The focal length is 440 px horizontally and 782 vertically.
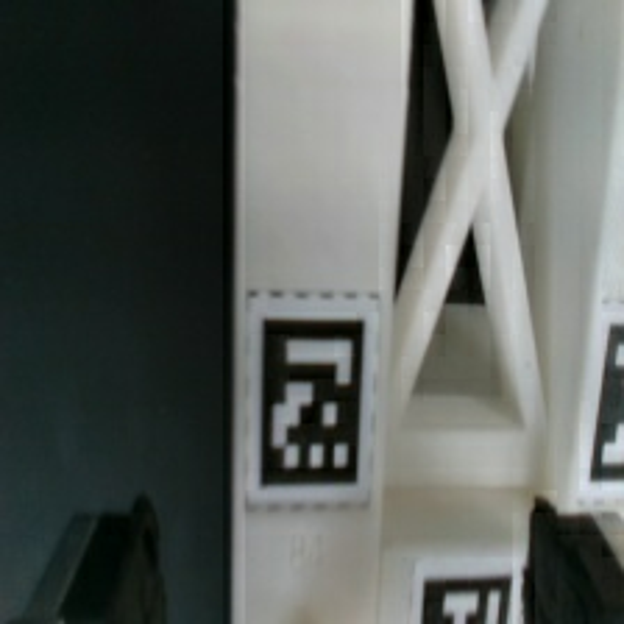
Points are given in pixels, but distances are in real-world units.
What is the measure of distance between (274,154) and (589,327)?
0.220 ft

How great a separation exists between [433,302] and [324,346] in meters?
0.026

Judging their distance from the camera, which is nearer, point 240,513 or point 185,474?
point 240,513

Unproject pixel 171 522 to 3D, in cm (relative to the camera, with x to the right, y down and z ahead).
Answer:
(-6.6, 5.5, 19.9)

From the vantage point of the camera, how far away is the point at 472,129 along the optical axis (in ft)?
0.304

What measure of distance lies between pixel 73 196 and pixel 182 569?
4.05 inches

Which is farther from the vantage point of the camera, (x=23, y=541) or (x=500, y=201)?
(x=23, y=541)

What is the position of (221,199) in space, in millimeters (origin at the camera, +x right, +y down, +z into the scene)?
(-39, -25, 179)

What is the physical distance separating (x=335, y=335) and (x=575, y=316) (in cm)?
5.2

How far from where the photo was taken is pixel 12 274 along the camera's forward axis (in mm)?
177

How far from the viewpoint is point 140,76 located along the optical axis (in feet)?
0.555

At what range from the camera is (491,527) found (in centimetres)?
9.8

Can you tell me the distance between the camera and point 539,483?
4.03 inches

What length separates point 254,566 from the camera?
0.091 meters

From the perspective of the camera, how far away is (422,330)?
0.096 metres

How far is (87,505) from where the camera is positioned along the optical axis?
195mm

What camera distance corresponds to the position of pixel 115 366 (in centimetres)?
18.6

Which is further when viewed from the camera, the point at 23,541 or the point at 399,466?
the point at 23,541

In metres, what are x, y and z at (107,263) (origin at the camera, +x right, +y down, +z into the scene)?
(-0.085, -0.010, 0.179)

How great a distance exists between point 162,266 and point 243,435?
108 mm
